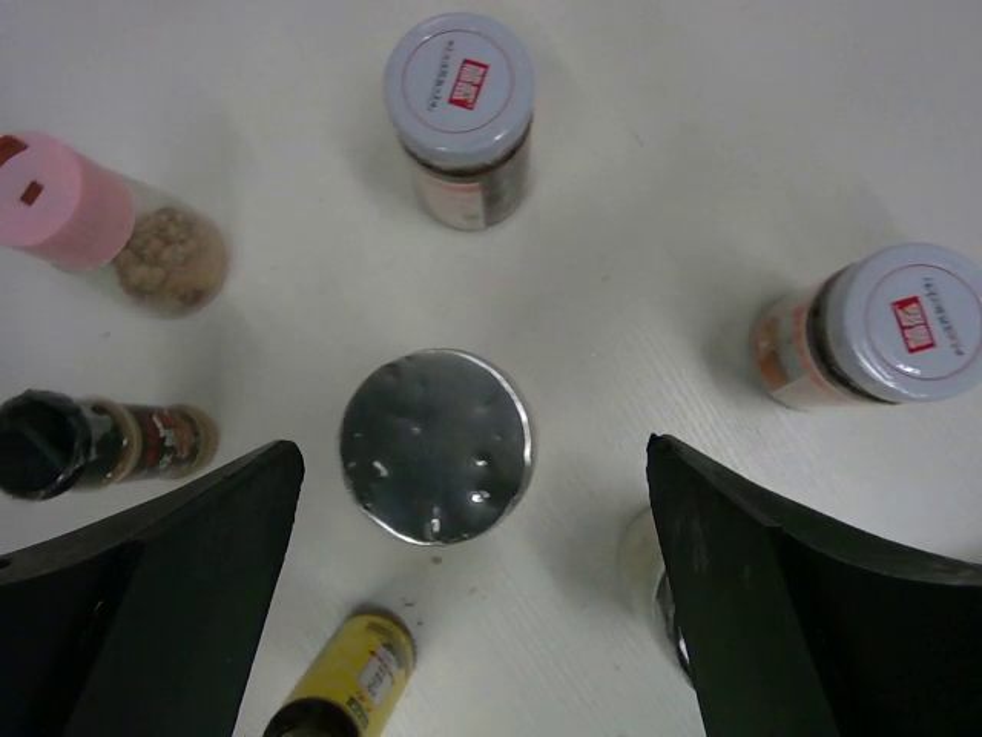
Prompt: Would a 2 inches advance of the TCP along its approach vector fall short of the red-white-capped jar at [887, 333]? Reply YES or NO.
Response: YES

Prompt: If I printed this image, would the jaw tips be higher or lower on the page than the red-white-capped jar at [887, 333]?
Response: lower

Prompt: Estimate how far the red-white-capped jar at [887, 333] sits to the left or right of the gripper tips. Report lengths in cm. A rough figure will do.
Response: 15 centimeters right

